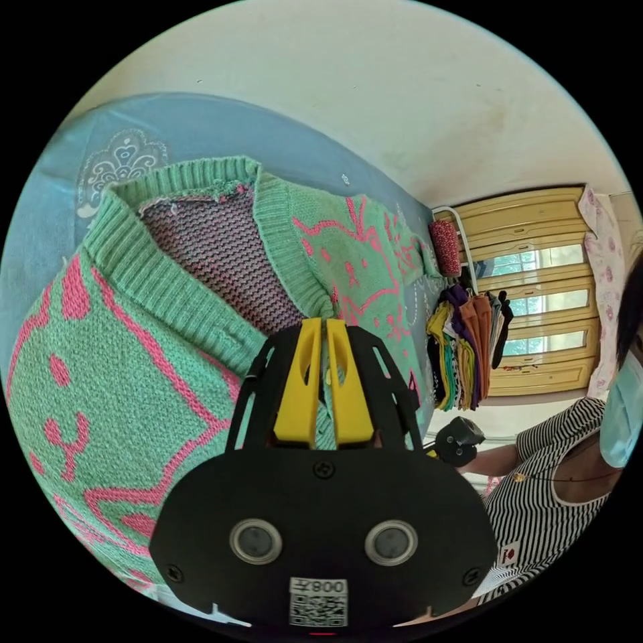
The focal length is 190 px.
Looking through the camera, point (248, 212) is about 6.2 inches away.
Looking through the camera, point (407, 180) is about 24.2 inches away.
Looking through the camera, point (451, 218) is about 42.1 inches away.
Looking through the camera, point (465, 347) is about 20.5 inches away.
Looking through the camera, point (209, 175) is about 4.6 inches away.
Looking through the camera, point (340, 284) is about 9.2 inches away.
